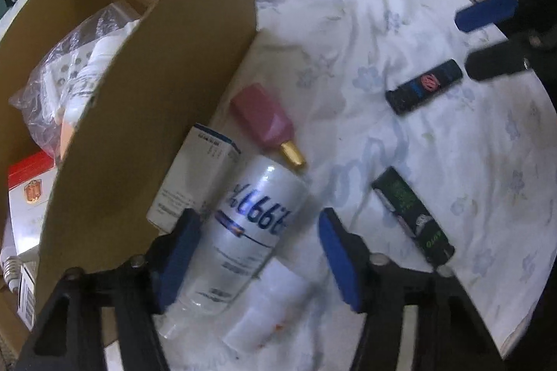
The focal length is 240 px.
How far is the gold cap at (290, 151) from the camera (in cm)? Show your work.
Physical size ≈ 1.7 cm
Edges: (284, 142), (301, 167)
Apparent size = √((301 − 284)² + (167 − 142)²) = 30 px
Depth = focal length × physical size ÷ apparent size = 240 × 1.7 ÷ 30 = 13.6 cm
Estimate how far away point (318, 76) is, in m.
0.15
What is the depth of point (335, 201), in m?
0.13
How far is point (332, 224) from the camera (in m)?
0.10
